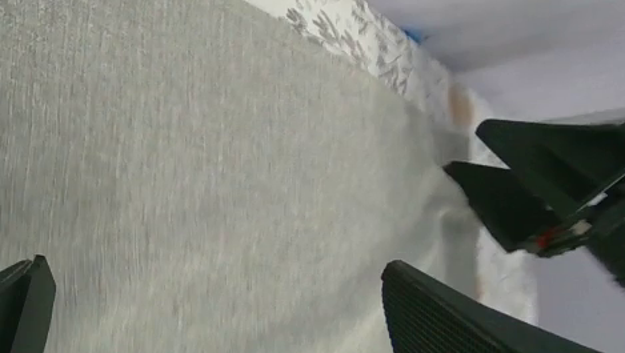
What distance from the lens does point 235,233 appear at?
240mm

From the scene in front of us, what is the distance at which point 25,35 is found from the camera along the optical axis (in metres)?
0.162

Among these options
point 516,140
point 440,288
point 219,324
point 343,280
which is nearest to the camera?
point 440,288

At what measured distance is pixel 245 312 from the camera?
24.0 cm

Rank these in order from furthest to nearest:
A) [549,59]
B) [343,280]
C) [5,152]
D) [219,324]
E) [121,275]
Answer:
[549,59], [343,280], [219,324], [121,275], [5,152]

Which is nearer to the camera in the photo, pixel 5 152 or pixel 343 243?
pixel 5 152

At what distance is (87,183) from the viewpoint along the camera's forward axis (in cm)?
17.5

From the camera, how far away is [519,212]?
1.535ft

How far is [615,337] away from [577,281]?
7.3 cm

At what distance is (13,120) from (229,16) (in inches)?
4.85

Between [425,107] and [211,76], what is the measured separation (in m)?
0.265

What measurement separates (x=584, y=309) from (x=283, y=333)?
0.596 metres

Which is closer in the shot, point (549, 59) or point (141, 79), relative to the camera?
point (141, 79)

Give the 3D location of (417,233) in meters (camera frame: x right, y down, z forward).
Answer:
(0.073, 0.041, 0.425)

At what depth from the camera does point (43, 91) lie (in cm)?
16.4

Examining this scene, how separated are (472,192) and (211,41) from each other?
11.61 inches

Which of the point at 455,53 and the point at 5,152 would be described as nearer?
the point at 5,152

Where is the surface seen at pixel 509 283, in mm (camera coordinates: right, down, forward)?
(204, 114, 640)

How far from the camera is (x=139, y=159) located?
0.643ft

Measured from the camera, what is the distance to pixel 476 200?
472mm

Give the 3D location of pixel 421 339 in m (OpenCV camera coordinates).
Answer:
(0.022, 0.034, 0.122)

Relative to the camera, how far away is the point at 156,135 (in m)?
0.205

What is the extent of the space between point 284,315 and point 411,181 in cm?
18.7
